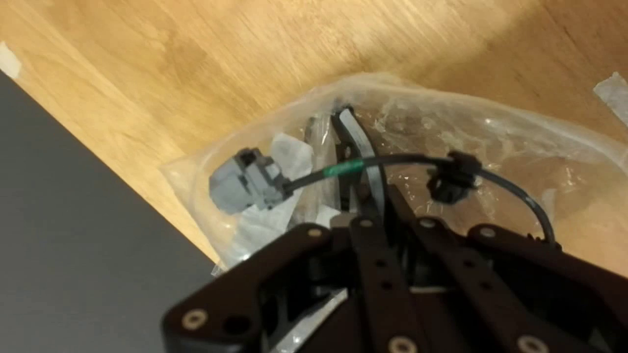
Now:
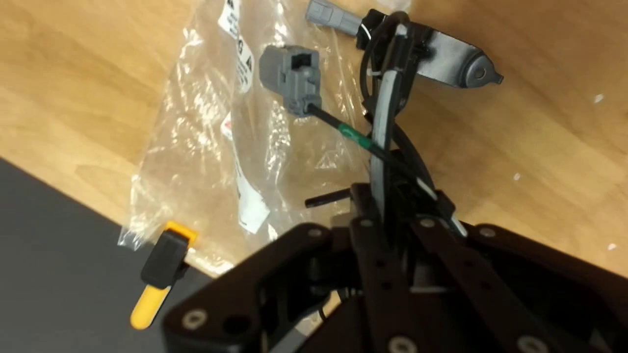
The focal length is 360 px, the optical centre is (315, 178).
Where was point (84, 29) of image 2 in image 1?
[226, 51]
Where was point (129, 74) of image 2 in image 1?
[264, 112]
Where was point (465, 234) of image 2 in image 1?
on the gripper
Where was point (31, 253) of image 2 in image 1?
[103, 253]
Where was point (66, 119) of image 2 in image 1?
[178, 139]
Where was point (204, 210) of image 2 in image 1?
hidden
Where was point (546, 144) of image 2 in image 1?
out of view
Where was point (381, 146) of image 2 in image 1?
moved
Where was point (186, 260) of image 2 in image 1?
hidden
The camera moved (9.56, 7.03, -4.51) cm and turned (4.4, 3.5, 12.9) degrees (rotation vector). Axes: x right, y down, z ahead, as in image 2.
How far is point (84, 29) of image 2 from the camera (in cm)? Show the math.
Same point in image 1: (226, 51)
Lens distortion: small
With the camera's turn undone = (226, 51) rotated by (-4.4, -3.5, -12.9) degrees = (181, 104)
Disparity in x = 181 - 84 = 97 px
Pixels from centre = 181 - 315 = -134 px
Depth = (focal length * move right - pixels from centre * move ahead) / disparity = (360 * 9.56 - (-134) * (-4.51)) / 97 = (3441.6 - 604.34) / 97 = 2837.26 / 97 = 29.3 cm
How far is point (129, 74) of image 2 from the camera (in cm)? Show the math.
Same point in image 1: (264, 112)
Lens distortion: small
With the camera's turn undone = (264, 112) rotated by (-4.4, -3.5, -12.9) degrees = (232, 155)
Disparity in x = 232 - 129 = 103 px
Pixels from centre = 232 - 315 = -83 px
Depth = (focal length * move right - pixels from centre * move ahead) / disparity = (360 * 9.56 - (-83) * (-4.51)) / 103 = (3441.6 - 374.33) / 103 = 3067.27 / 103 = 29.8 cm
